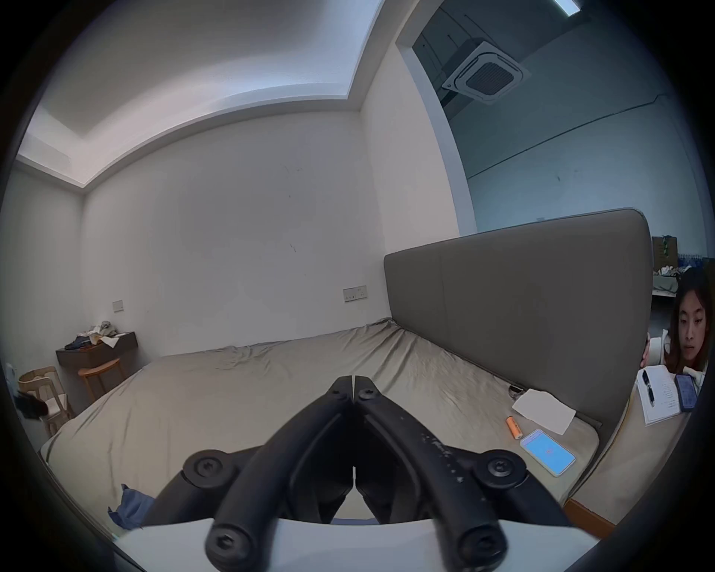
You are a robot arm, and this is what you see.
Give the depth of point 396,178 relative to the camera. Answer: 1.226 meters
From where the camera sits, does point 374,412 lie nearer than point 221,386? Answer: yes
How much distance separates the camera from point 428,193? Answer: 0.948 meters
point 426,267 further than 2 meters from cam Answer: no
